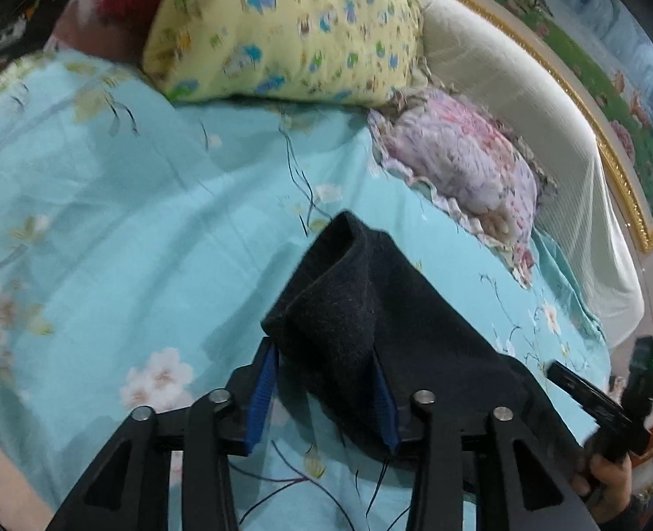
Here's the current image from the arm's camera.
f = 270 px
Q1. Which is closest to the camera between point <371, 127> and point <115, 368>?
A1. point <115, 368>

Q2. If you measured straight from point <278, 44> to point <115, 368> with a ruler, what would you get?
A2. 9.9 inches

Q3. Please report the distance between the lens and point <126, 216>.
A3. 4.7 inches

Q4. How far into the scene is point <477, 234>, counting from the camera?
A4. 16.1 inches

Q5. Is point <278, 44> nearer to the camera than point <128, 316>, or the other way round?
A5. point <128, 316>

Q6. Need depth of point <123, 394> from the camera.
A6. 3.5 inches

